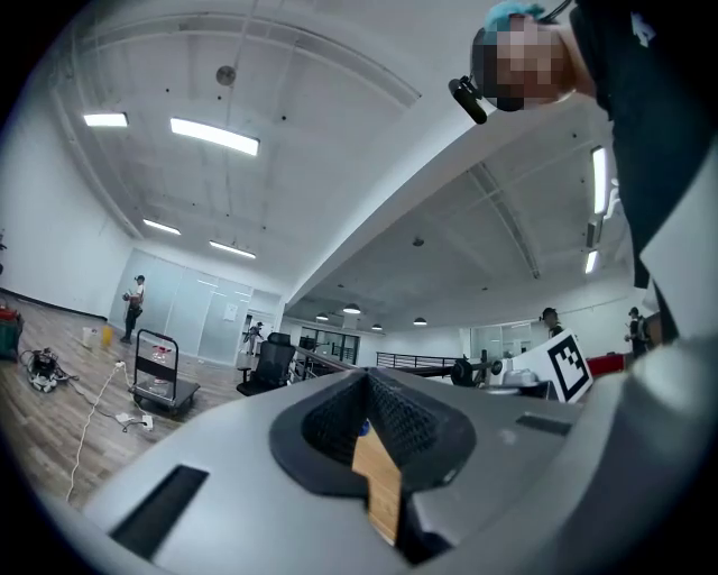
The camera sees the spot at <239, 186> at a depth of 266.5 centimetres.
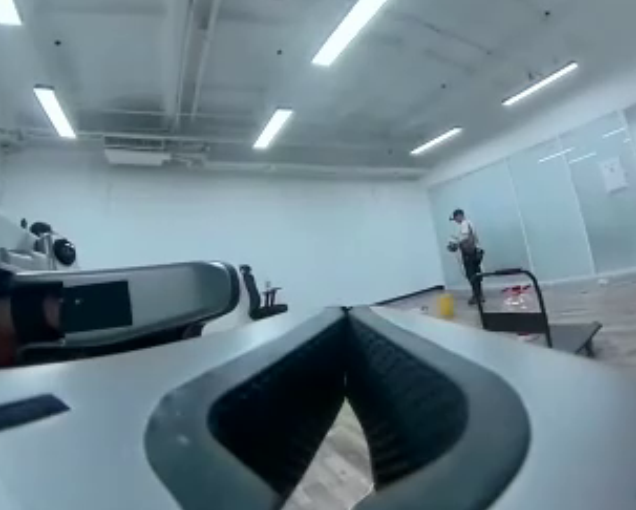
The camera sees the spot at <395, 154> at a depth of 604.4 centimetres.
